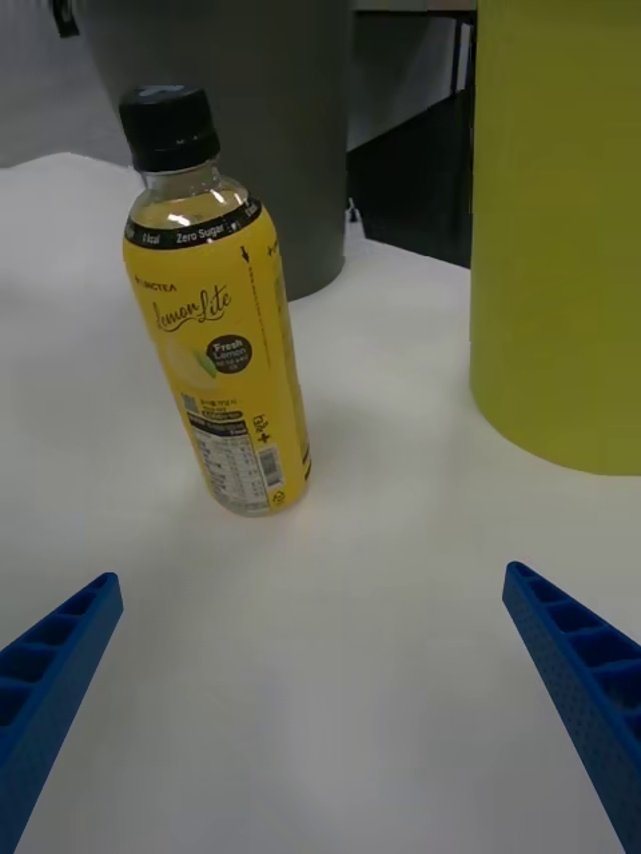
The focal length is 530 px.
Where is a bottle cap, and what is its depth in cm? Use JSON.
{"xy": [159, 128], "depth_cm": 17.4}
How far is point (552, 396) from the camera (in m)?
0.28
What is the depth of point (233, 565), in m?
0.28
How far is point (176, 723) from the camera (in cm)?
22.6
